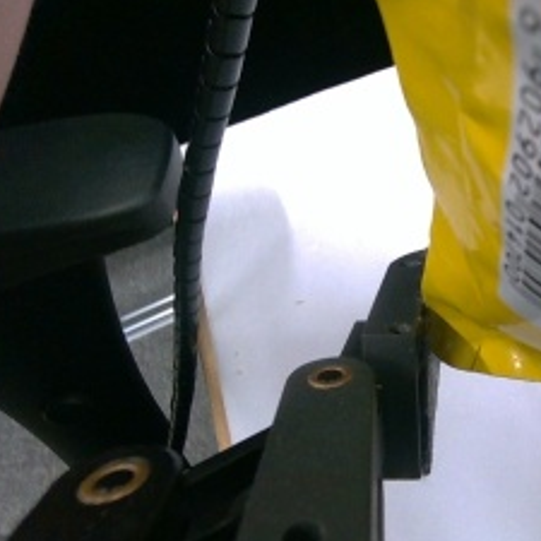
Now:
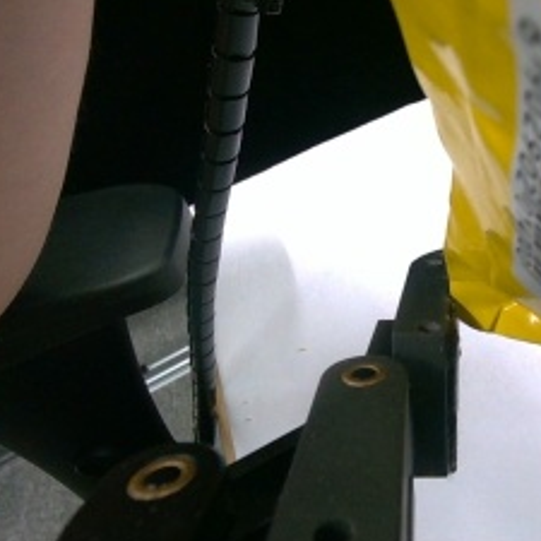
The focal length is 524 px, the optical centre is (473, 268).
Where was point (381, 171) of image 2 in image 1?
[385, 122]
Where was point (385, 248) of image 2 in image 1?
[390, 202]
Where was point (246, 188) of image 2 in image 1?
[238, 130]
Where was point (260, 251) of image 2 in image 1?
[255, 198]
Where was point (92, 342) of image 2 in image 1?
[66, 282]
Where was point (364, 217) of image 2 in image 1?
[367, 168]
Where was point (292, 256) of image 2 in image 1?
[287, 204]
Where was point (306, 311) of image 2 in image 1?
[302, 263]
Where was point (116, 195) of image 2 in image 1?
[98, 122]
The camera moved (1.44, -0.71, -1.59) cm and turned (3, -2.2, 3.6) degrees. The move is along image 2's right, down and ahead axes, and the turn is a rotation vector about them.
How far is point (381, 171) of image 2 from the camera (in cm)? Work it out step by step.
Match in image 1: (385, 122)
Lens distortion: small
With the camera's turn undone = (385, 122) rotated by (-3, 2.2, -3.6) degrees = (399, 157)
Disparity in x = 399 − 381 = 18 px
Pixels from centre = 399 − 473 = -74 px
Depth = (focal length × move right − pixels from centre × move ahead) ÷ disparity = (524 × 1.44 − (-74) × (-1.59)) ÷ 18 = (754.56 − 117.66) ÷ 18 = 636.9 ÷ 18 = 35.4 cm
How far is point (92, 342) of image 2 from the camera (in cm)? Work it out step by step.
Match in image 1: (66, 282)
Lens distortion: small
With the camera's turn undone = (66, 282) rotated by (-3, 2.2, -3.6) degrees = (98, 333)
Disparity in y = 333 − 342 = -9 px, too small to triangulate
Depth ≈ 27.0 cm
